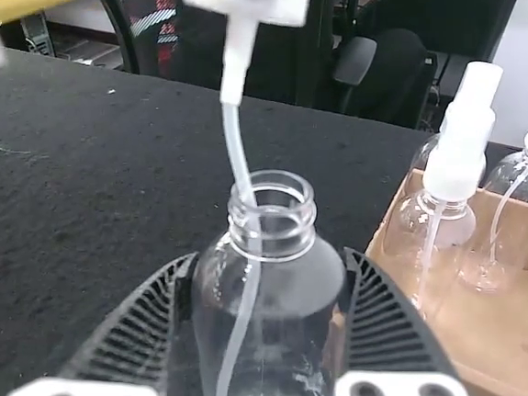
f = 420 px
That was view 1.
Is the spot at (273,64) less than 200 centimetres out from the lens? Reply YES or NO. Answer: YES
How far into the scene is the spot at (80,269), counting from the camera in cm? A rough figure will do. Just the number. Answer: 28
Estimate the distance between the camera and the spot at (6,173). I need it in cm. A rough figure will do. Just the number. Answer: 36
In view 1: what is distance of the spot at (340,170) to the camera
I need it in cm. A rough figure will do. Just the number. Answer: 35
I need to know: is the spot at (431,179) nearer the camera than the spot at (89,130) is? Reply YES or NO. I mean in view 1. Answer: YES
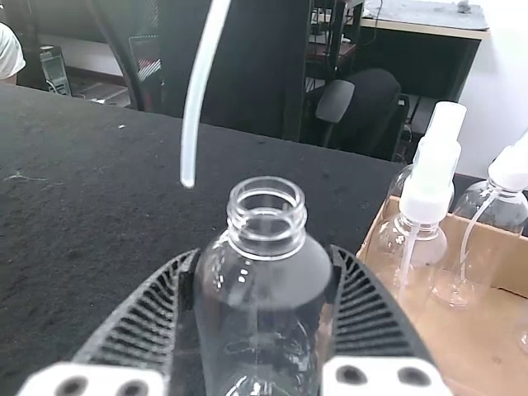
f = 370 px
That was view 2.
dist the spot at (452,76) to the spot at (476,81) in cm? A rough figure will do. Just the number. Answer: 17
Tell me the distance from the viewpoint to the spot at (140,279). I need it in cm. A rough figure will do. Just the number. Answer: 27
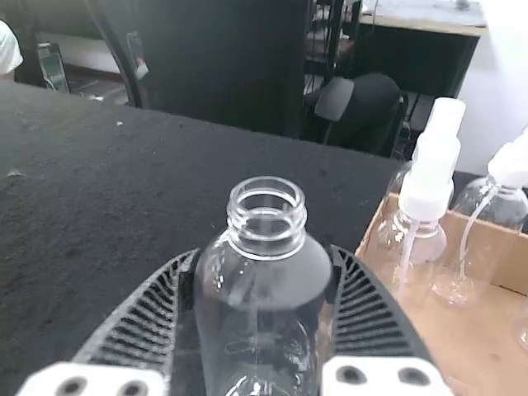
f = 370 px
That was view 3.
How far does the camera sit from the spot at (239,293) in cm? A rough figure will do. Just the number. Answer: 10
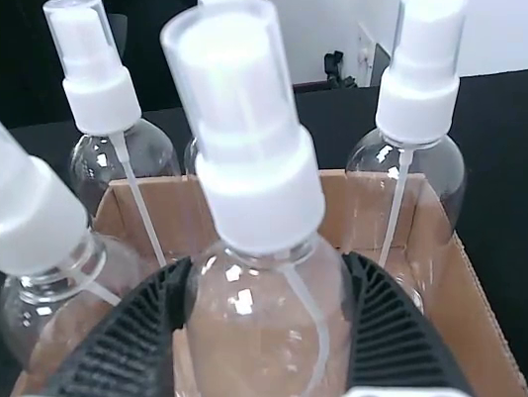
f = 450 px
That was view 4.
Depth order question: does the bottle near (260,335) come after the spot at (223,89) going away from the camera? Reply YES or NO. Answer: YES
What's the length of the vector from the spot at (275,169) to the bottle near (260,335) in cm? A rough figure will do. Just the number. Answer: 4
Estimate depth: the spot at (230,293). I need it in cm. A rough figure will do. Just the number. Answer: 10
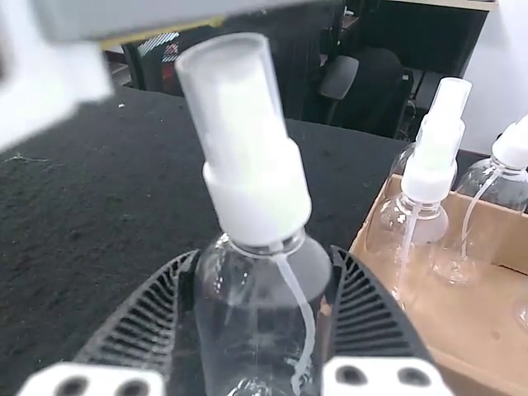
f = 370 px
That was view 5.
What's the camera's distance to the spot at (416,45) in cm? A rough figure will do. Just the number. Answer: 136
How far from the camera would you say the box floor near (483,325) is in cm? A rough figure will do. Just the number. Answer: 24
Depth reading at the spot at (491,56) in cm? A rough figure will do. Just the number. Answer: 143
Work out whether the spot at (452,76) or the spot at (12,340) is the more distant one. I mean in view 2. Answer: spot at (452,76)
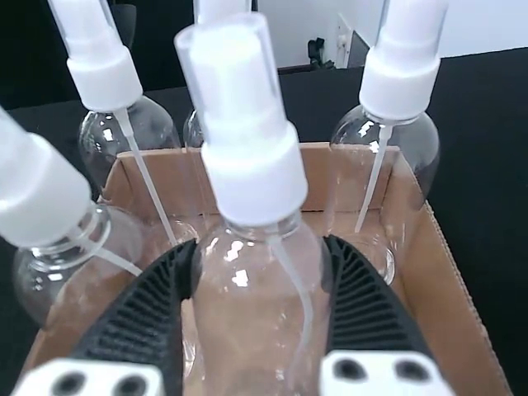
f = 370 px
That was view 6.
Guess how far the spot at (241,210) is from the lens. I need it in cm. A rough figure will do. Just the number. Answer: 9
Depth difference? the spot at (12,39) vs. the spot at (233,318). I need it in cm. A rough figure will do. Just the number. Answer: 48
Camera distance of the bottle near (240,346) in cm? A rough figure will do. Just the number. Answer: 11
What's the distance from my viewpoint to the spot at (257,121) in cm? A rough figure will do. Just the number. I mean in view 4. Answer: 8
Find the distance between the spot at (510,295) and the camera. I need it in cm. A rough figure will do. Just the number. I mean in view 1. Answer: 27
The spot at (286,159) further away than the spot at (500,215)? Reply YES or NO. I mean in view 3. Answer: YES
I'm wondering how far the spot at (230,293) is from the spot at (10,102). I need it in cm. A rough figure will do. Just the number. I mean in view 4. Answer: 69
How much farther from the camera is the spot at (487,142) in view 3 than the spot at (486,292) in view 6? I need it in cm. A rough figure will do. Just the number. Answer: 133
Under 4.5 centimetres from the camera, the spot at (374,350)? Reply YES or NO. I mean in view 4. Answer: NO
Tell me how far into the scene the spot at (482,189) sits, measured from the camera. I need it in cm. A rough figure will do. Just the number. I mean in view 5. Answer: 24
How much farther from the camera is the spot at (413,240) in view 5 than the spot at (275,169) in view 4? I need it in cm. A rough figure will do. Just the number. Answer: 12
